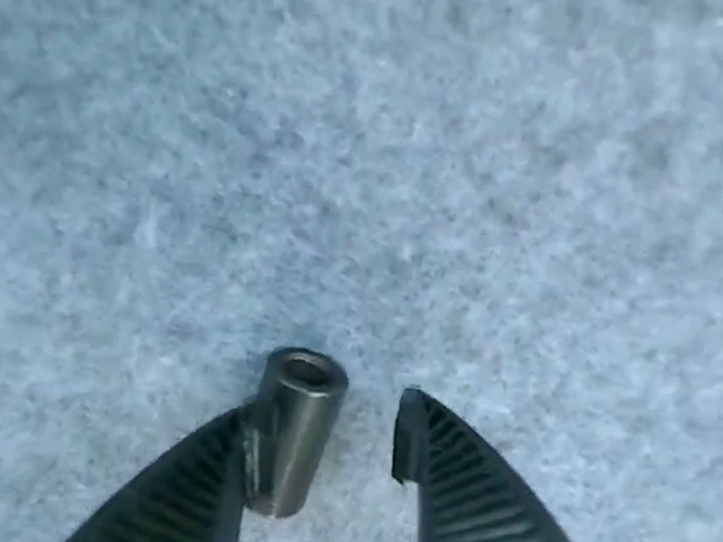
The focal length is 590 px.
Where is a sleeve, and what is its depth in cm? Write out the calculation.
Pixel: (288, 431)
Endpoints: (259, 512), (315, 352)
Size in the image = sqrt((315 - 259)^2 + (512 - 352)^2) = 170 px
Physical size ≈ 3.4 cm
Distance = focal length * physical size / size in the image = 590 * 3.4 / 170 = 11.8 cm
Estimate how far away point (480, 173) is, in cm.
10.8
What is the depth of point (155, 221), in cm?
11.7
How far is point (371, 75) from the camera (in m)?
0.10
